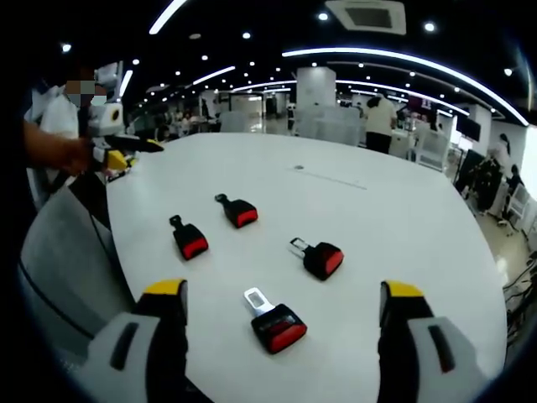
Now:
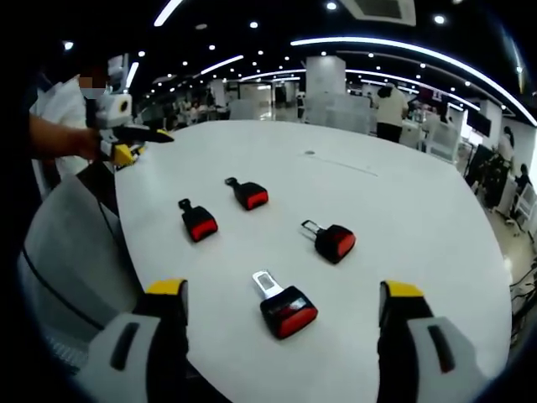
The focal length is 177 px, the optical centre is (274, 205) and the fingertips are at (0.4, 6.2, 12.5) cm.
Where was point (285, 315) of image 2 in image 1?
[276, 331]
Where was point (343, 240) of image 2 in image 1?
[331, 257]
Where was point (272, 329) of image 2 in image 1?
[263, 345]
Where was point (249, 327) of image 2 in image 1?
[241, 342]
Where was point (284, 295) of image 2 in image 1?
[275, 312]
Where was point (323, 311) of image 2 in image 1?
[312, 327]
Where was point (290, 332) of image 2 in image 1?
[281, 347]
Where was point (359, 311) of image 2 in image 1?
[348, 325]
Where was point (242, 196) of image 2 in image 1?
[232, 214]
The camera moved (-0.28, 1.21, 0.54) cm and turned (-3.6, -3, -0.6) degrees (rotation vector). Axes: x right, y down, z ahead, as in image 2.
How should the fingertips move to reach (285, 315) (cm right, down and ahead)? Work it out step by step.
Same point in image 1: (276, 331)
Lens distortion: too large to triangulate
Estimated depth ~ 14.8 cm
Right of the camera ~ 1.1 cm
Down from the camera ~ 10.7 cm
Offset = (right, down, depth) - fingertips = (1.1, 10.7, 14.8) - (0.4, 6.2, 12.5) = (0.7, 4.5, 2.3) cm
Between the fingers? no
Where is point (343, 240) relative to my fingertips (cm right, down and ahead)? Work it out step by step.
Same point in image 1: (331, 257)
Lens distortion: small
Without the rotation = (331, 257) rotated by (3.6, 3, 0.6) degrees = (340, 247)
Parallax in y = 247 - 240 = 7 px, too small to triangulate
Estimated depth ~ 22.3 cm
Right of the camera ~ 9.3 cm
Down from the camera ~ 4.7 cm
Offset = (right, down, depth) - fingertips = (9.3, 4.7, 22.3) - (0.4, 6.2, 12.5) = (8.9, -1.5, 9.8) cm
Between the fingers? no
